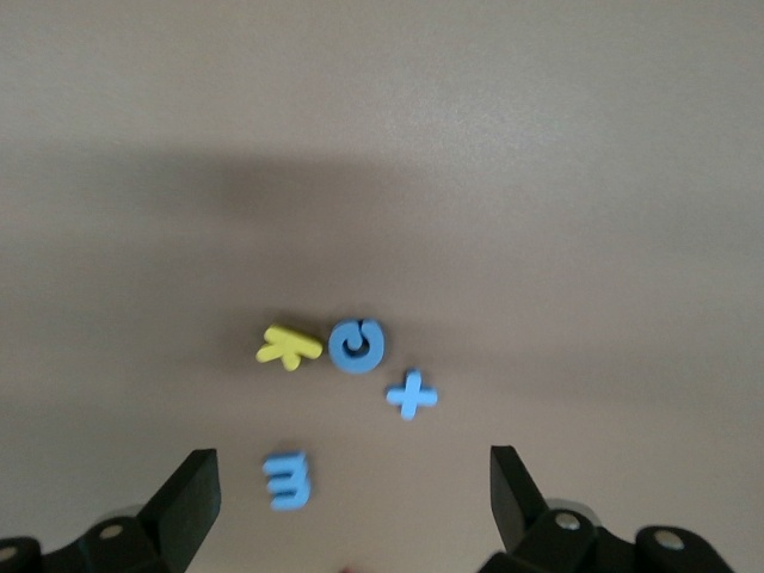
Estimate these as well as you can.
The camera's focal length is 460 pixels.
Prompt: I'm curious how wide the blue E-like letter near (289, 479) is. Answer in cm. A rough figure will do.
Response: My estimate is 3 cm.

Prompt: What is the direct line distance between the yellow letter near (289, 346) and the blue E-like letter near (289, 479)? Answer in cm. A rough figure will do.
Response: I get 9 cm.

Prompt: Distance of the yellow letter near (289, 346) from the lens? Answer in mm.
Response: The yellow letter near (289, 346) sits about 263 mm away.

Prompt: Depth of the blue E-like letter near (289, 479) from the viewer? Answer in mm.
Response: It's 288 mm away.

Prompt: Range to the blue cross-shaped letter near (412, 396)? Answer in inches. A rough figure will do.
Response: Approximately 11 in.

